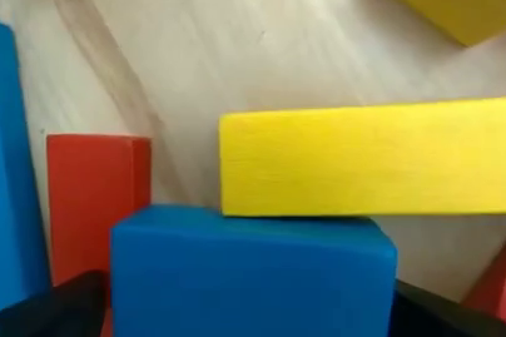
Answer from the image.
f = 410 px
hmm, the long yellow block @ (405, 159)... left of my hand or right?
right
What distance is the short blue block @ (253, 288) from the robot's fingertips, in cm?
2.8
